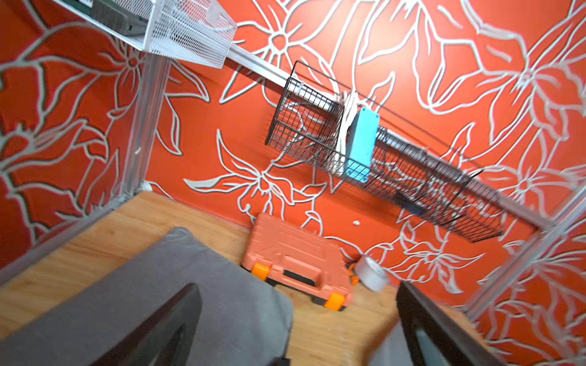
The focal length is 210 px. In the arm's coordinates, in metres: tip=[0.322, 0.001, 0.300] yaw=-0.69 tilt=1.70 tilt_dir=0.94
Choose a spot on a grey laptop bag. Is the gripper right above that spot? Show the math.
Grey laptop bag: pixel (222, 301)
Where the gripper would land: below the image
Offset right in the image ≈ -0.025 m
Offset up in the image ≈ 0.197 m
Image right, in the arm's axes = (cos(yaw), sin(yaw)) = (cos(-0.69), sin(-0.69)) = (0.771, -0.637)
Image up, in the arm's axes = (-sin(yaw), cos(yaw)) = (0.637, 0.771)
Move = offset right × image right + offset up × image up = -0.025 × (0.771, -0.637) + 0.197 × (0.637, 0.771) = (0.106, 0.168) m
Goal = tip + move = (0.322, 0.001) + (0.106, 0.168) = (0.428, 0.169) m
Length of the move = √(0.106² + 0.168²) = 0.199 m
Lined up (within 0.02 m)? 0.199 ≥ 0.02, so no
